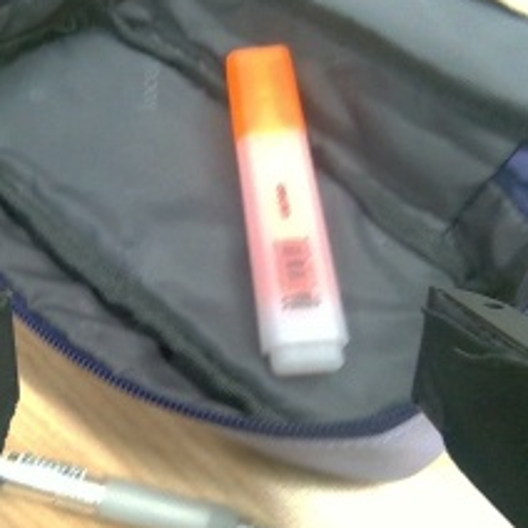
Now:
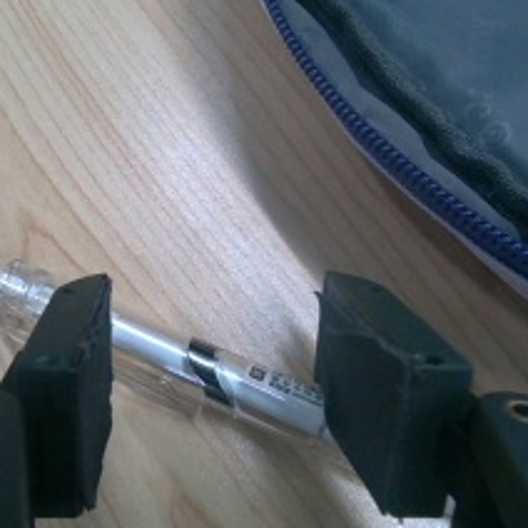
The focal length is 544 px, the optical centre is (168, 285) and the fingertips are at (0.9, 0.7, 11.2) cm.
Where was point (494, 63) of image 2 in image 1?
[134, 225]
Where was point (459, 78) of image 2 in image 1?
[112, 242]
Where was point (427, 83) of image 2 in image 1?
[91, 251]
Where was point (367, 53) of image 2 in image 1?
[46, 241]
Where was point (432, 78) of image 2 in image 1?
[94, 246]
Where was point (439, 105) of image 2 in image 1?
[101, 266]
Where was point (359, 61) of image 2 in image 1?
[41, 245]
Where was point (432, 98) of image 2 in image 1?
[95, 261]
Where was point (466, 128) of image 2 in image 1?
[118, 277]
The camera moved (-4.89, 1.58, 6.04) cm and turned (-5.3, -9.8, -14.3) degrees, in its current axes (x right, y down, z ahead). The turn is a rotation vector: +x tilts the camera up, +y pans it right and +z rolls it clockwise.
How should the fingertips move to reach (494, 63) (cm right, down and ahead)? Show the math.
Same point in image 1: (134, 225)
Lens distortion: small
With the camera's turn undone = (134, 225) rotated by (5.3, 9.8, 14.3) degrees = (249, 178)
Shift in x = 249 − 494 = -245 px
Pixels from centre = 249 − 168 = 81 px
Depth = (focal length × move right − pixels from centre × move ahead) / shift = (544 × (-4.89) − 81 × 6.04) / (-245) = (-2660.16 − 489.24) / (-245) = -3149.4 / (-245) = 12.9 cm
Right of the camera = (x − centre x) × depth / focal length = (494 − 168) × 12.9 / 544 = 7.7 cm
Down from the camera = (y − centre y) × depth / focal length = (63 − 285) × 12.9 / 544 = -5.3 cm
From the fingertips = (right, down, depth) − fingertips = (7.7, -5.3, 12.9) − (0.9, 0.7, 11.2) = (6.8, -6.0, 1.7) cm
Between the fingers? no
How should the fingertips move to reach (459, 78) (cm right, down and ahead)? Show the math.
Same point in image 1: (112, 242)
Lens distortion: small
With the camera's turn undone = (112, 242) rotated by (5.3, 9.8, 14.3) degrees = (223, 190)
Shift in x = 223 − 459 = -236 px
Pixels from centre = 223 − 168 = 55 px
Depth = (focal length × move right − pixels from centre × move ahead) / shift = (544 × (-4.89) − 55 × 6.04) / (-236) = (-2660.16 − 332.2) / (-236) = -2992.36 / (-236) = 12.7 cm
Right of the camera = (x − centre x) × depth / focal length = (459 − 168) × 12.7 / 544 = 6.8 cm
Down from the camera = (y − centre y) × depth / focal length = (78 − 285) × 12.7 / 544 = -4.8 cm
From the fingertips = (right, down, depth) − fingertips = (6.8, -4.8, 12.7) − (0.9, 0.7, 11.2) = (5.9, -5.5, 1.5) cm
Between the fingers? no
